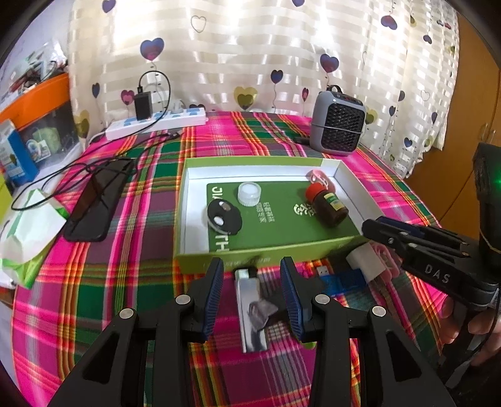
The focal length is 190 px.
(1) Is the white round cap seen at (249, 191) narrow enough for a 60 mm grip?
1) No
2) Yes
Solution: 2
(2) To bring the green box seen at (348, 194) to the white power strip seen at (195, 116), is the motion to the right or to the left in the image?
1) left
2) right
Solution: 1
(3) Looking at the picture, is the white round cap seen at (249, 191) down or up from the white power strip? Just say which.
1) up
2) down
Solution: 2
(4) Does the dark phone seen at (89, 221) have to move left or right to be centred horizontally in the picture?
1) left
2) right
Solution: 2
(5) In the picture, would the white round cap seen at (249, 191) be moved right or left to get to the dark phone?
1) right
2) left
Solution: 2
